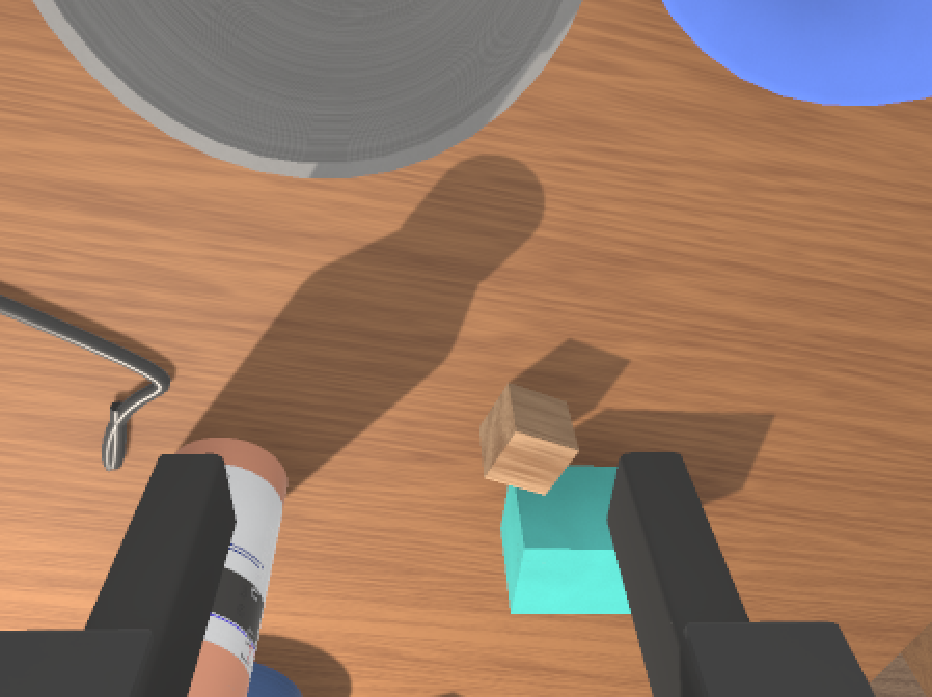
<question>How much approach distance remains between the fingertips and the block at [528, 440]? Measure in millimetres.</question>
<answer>about 111 millimetres</answer>
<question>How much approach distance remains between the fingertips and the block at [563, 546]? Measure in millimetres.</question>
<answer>about 97 millimetres</answer>
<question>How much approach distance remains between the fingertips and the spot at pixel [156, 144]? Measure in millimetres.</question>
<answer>about 135 millimetres</answer>
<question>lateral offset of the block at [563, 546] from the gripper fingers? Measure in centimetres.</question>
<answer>right by 5.5 centimetres</answer>
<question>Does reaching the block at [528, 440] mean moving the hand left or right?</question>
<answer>right</answer>
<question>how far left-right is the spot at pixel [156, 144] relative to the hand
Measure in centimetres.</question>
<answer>left by 9.0 centimetres</answer>
